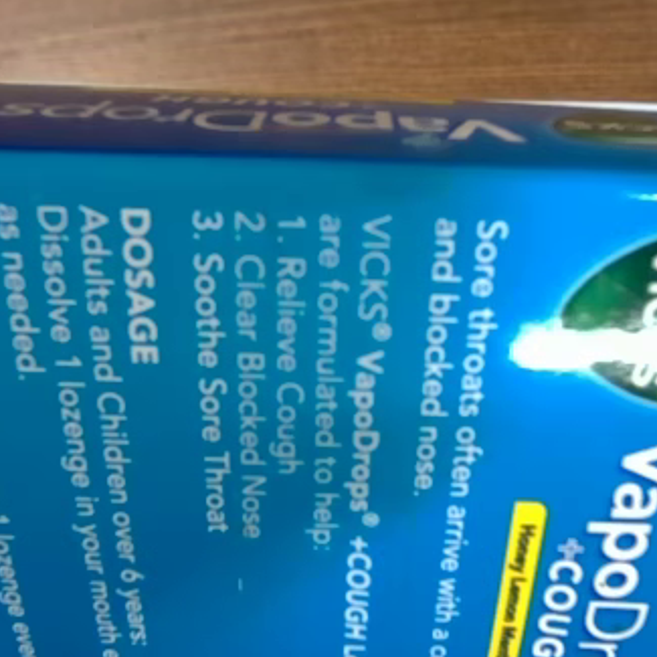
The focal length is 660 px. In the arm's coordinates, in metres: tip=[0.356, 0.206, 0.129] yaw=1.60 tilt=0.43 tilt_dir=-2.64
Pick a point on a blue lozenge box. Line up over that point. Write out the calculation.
Blue lozenge box: pixel (336, 395)
Spot straight below the gripper: (428, 404)
Offset right in the image ≈ 0.009 m, ignoring height (the point only appears left of the landing spot because of the viewpoint)
Offset up in the image ≈ 0.033 m
Image right, in the arm's axes = (cos(yaw), sin(yaw)) = (cos(1.60), sin(1.60)) = (-0.029, 1.000)
Image up, in the arm's axes = (-sin(yaw), cos(yaw)) = (-1.000, -0.029)
Move = offset right × image right + offset up × image up = 0.009 × (-0.029, 1.000) + 0.033 × (-1.000, -0.029) = (-0.033, 0.008) m
Goal = tip + move = (0.356, 0.206) + (-0.033, 0.008) = (0.323, 0.214) m
Length of the move = √((-0.033)² + 0.008²) = 0.034 m
Lined up already (within 0.02 m)? 0.034 ≥ 0.02, so no
